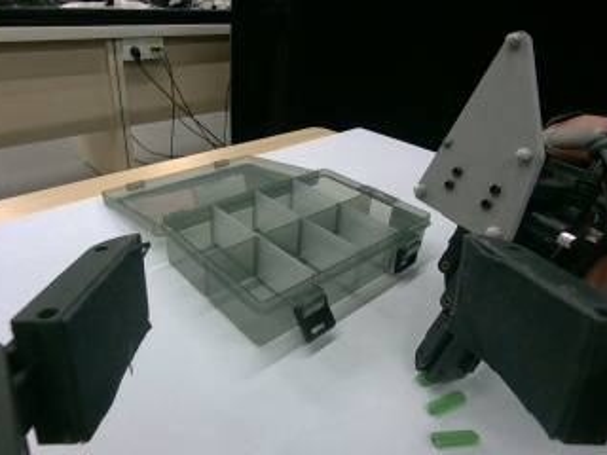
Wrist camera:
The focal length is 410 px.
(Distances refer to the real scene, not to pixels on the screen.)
- Euclidean distance point (425, 308) to point (537, 124): 18 centimetres
- true distance point (82, 196) to point (422, 72): 79 centimetres
- greater camera distance (point (606, 126), the box @ (293, 236)): the box @ (293, 236)
